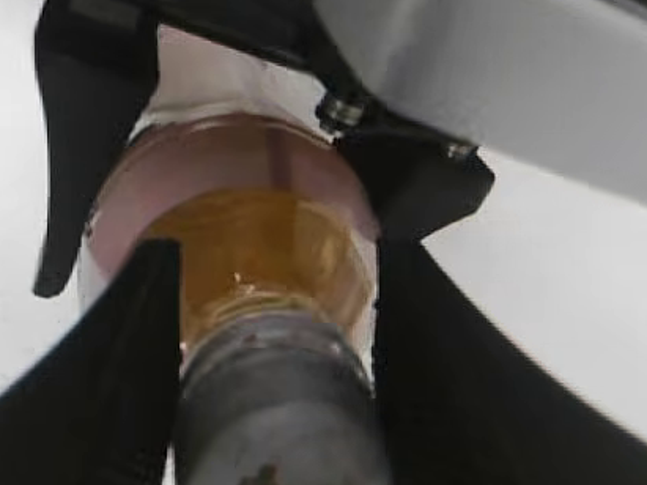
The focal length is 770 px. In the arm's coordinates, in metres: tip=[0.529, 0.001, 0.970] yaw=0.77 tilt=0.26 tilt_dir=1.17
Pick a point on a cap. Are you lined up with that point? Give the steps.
Cap: pixel (285, 473)
Going straight down, the gripper lands at: (283, 304)
Error right in the image ≈ -0.006 m
Error up in the image ≈ -0.006 m
Image right, in the arm's axes = (cos(yaw), sin(yaw)) = (cos(0.77), sin(0.77)) = (0.718, 0.696)
Image up, in the arm's axes = (-sin(yaw), cos(yaw)) = (-0.696, 0.718)
Move = error right * image right + error up * image up = -0.006 * (0.718, 0.696) + (-0.006) * (-0.696, 0.718) = (0.000, -0.008) m
Goal = tip + move = (0.529, 0.001) + (0.000, -0.008) = (0.529, -0.007) m
Length of the move = sqrt(0.000^2 + (-0.008)^2) = 0.008 m
Lined up (within 0.02 m)? 0.008 < 0.02, so yes
